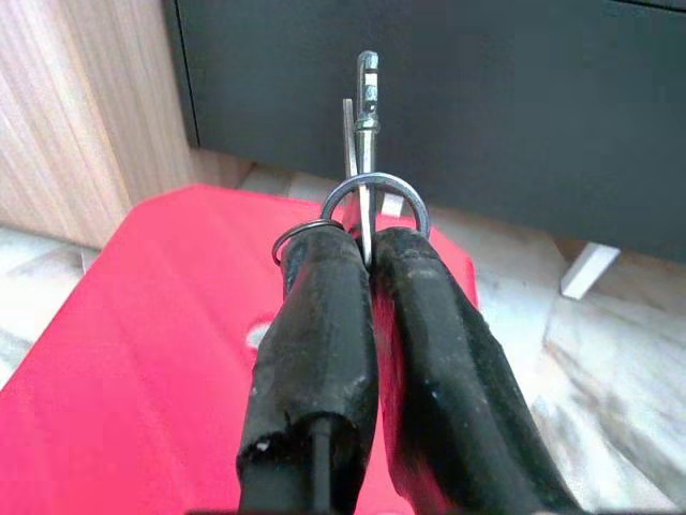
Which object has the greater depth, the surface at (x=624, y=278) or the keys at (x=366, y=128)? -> The surface at (x=624, y=278)
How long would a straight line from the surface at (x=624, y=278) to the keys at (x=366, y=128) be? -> 102.3 cm
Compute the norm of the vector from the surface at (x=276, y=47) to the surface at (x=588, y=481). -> 75.0 cm
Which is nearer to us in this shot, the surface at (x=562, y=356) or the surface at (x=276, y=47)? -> The surface at (x=276, y=47)
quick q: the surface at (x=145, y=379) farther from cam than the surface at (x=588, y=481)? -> No
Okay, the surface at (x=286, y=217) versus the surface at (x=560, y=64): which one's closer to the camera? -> The surface at (x=286, y=217)
